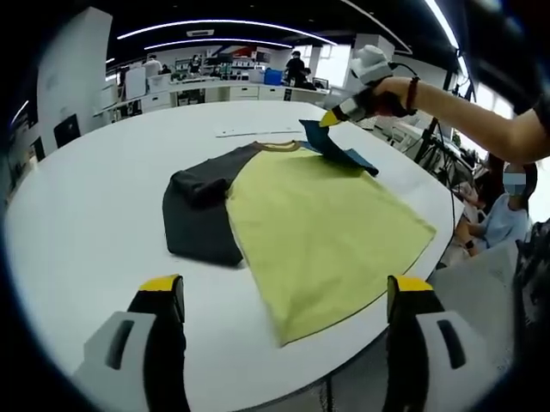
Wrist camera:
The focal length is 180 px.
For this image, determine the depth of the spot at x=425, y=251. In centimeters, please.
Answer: 25.9 centimeters
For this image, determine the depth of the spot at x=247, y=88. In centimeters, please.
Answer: 202.9 centimeters
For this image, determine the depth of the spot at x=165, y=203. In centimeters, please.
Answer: 26.1 centimeters
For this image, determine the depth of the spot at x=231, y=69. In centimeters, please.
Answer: 441.2 centimeters
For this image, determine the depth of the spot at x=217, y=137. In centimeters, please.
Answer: 48.4 centimeters
